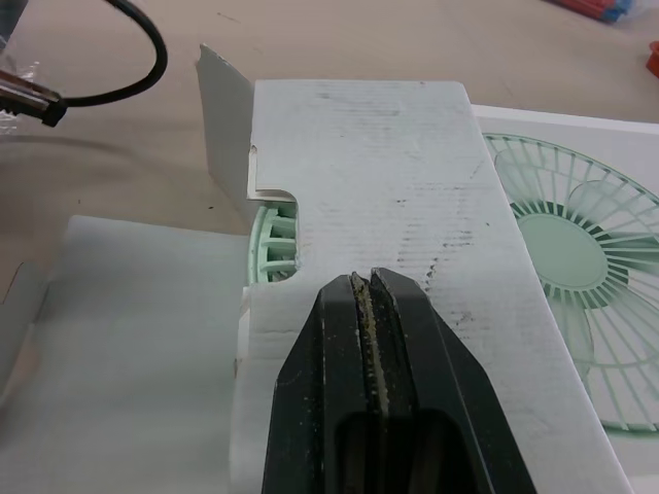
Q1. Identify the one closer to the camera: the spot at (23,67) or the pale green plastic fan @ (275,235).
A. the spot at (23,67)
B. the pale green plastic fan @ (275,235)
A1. B.

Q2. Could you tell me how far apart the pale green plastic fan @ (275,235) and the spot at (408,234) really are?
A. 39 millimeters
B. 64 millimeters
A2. A.

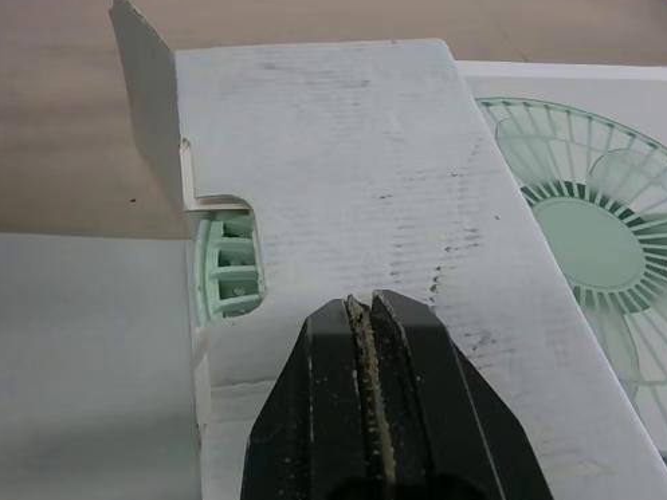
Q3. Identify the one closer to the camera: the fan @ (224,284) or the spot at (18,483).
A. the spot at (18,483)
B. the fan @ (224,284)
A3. B.

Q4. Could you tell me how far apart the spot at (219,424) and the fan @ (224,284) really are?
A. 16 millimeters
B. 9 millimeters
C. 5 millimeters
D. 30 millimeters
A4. D.

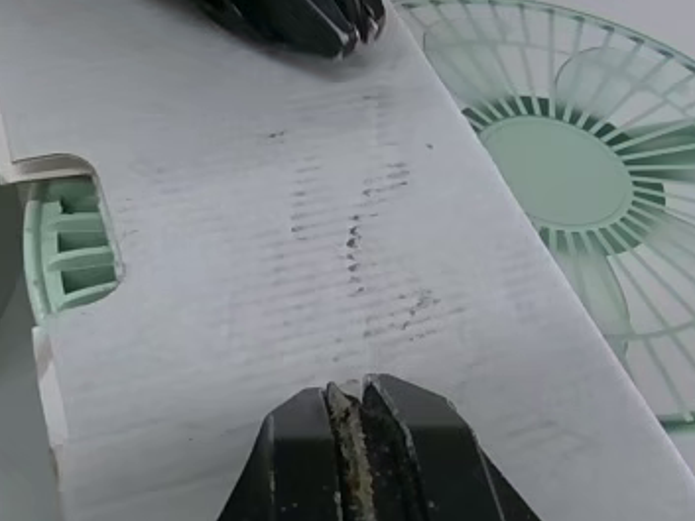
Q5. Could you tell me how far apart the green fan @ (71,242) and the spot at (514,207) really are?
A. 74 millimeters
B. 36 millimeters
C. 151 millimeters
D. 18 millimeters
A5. A.

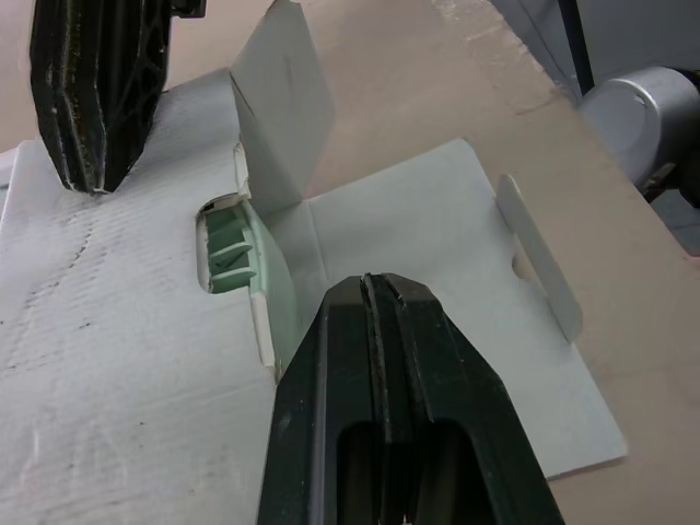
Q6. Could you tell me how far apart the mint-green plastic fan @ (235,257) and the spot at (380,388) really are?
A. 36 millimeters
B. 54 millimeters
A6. B.

